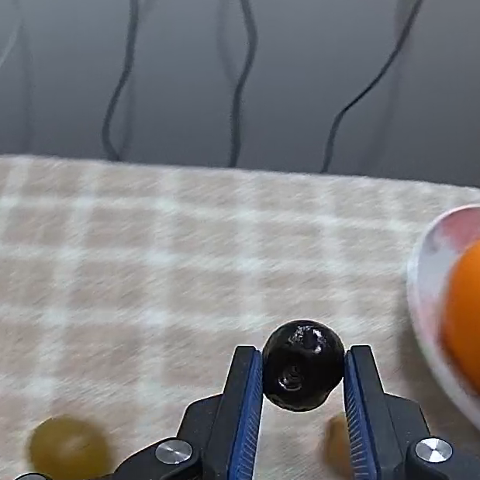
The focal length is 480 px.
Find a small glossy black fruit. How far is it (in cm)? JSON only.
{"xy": [303, 364], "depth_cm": 11.8}
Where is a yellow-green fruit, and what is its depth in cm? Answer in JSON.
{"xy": [67, 446], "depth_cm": 14.3}
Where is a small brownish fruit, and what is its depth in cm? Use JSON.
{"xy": [336, 444], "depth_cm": 17.8}
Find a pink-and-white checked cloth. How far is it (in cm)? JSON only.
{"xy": [3, 281], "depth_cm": 20.5}
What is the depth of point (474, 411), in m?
0.181
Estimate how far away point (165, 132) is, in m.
0.481
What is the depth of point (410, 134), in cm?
53.6
